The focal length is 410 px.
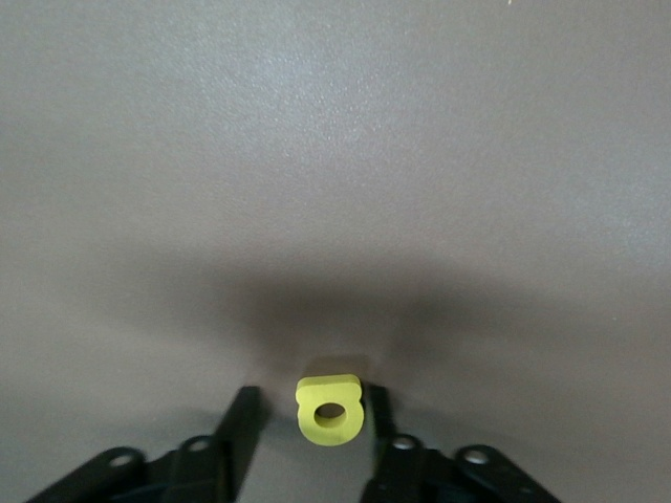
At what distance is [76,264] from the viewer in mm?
145

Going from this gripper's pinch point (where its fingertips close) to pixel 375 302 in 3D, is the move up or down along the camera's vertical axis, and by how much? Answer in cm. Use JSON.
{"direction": "up", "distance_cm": 4.5}

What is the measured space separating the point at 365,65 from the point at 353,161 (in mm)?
32

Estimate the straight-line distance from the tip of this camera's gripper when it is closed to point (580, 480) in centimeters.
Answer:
11.4

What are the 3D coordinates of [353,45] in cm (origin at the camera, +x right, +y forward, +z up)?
(0.5, 13.6, 7.1)

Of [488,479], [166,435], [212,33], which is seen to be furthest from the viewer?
[166,435]

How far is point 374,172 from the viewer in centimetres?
14.3

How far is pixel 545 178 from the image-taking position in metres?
0.14

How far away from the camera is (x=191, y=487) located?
0.296 ft

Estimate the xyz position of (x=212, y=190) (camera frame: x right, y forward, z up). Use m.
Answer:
(-0.044, 0.142, 0.023)

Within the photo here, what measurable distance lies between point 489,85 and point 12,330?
193 millimetres

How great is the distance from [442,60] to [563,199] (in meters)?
0.07

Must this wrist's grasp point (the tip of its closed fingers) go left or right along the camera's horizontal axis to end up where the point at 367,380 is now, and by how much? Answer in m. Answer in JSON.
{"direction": "right", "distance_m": 0.021}

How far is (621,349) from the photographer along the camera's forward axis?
157 mm

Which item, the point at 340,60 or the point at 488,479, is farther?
the point at 340,60

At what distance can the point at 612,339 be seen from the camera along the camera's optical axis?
156mm

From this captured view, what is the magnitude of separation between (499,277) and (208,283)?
0.352ft

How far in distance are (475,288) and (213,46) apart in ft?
0.41

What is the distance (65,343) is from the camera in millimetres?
150

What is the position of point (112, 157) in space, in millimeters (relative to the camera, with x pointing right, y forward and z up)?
(-78, 139, 34)

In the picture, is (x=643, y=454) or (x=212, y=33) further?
(x=643, y=454)

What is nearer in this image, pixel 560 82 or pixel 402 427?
pixel 560 82

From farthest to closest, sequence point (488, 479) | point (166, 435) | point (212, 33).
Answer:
point (166, 435) > point (212, 33) > point (488, 479)

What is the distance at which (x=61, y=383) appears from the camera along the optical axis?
0.499 feet

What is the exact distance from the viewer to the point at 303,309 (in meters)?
0.15

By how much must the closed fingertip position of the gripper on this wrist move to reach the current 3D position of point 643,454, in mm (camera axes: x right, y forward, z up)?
(135, 1, -19)

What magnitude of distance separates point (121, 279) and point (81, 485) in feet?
0.23
